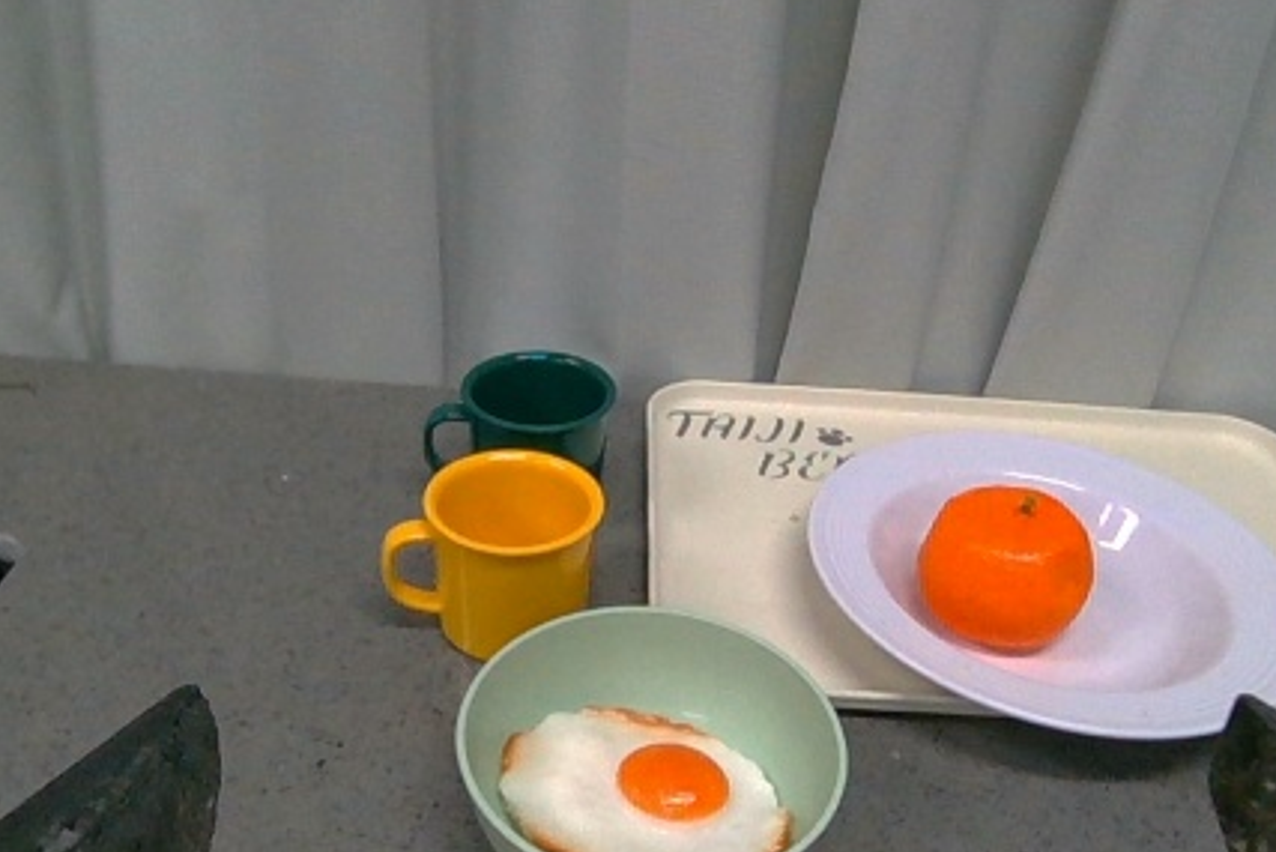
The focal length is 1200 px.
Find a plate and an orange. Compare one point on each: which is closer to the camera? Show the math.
Plate: pixel (1190, 623), depth: about 56.6 cm
Orange: pixel (1005, 563), depth: about 50.7 cm
Compare the depths: 50.7 < 56.6
Closer to the camera: orange
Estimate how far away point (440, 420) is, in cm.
59.6
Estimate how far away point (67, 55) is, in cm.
64.3
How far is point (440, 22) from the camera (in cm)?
61.7
